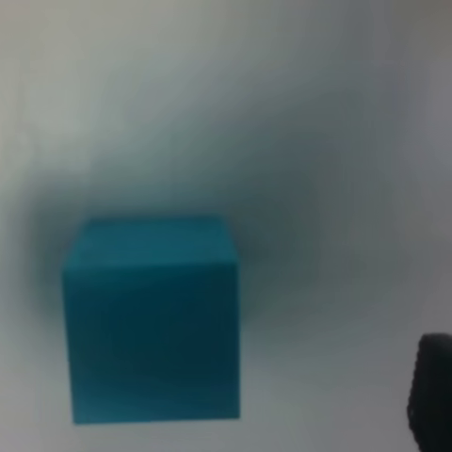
Q1. For my lab report, what is the width of the blue cube at column 153, row 319? In millimeters, please. Just the number.
A1. 38

Q2. Can you tell how far the blue cube at column 153, row 319 is from the camera? In millimeters, please. Just the number.
A2. 126

